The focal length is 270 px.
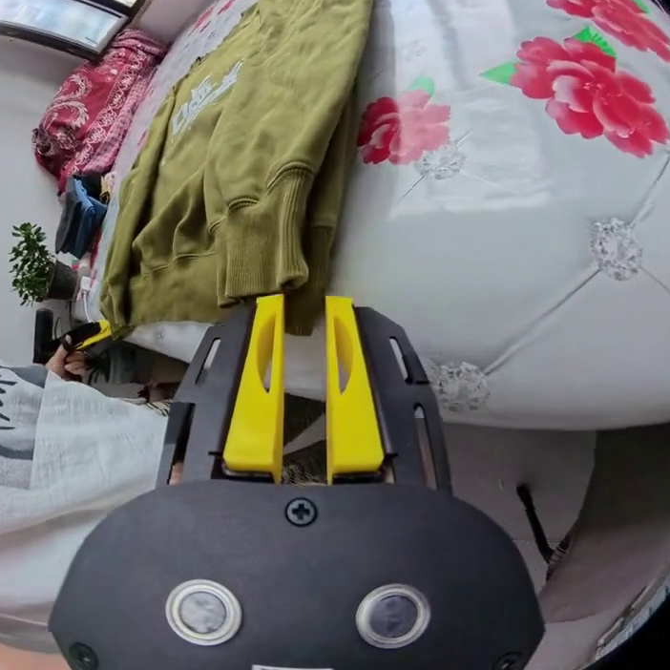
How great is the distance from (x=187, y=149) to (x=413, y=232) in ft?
1.08

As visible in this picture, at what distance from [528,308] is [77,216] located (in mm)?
1127

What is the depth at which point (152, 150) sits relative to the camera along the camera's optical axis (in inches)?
13.82

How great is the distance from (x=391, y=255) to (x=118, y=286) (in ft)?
1.23

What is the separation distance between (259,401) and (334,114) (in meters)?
0.16

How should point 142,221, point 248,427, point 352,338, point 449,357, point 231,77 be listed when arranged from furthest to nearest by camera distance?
point 142,221 > point 231,77 > point 449,357 > point 352,338 > point 248,427

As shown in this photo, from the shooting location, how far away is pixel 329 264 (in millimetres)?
159

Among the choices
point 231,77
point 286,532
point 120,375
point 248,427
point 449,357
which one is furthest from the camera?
point 120,375

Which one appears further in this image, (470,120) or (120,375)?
(120,375)

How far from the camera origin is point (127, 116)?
0.78m

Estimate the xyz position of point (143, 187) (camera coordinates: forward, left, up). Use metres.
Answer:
(0.323, 0.315, 0.244)

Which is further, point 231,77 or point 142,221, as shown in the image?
point 142,221

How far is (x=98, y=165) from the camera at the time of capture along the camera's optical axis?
0.76 m

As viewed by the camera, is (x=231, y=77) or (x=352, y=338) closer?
(x=352, y=338)

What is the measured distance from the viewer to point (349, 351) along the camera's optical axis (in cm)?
9.3

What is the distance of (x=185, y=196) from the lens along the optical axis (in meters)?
0.21

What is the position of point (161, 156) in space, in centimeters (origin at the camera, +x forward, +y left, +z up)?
(34.2, 30.6, 32.2)

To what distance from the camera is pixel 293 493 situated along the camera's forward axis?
5.1 cm

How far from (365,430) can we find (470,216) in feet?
0.37

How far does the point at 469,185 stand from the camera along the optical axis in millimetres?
118

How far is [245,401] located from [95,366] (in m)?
1.61

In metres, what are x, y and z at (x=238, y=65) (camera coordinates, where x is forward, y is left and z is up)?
(0.235, 0.121, 0.380)

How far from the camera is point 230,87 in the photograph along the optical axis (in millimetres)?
230
